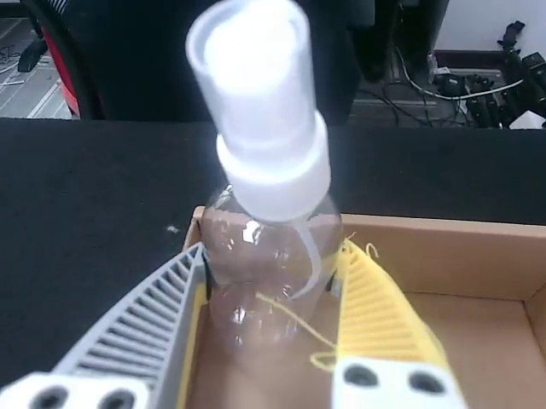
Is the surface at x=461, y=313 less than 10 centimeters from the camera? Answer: No
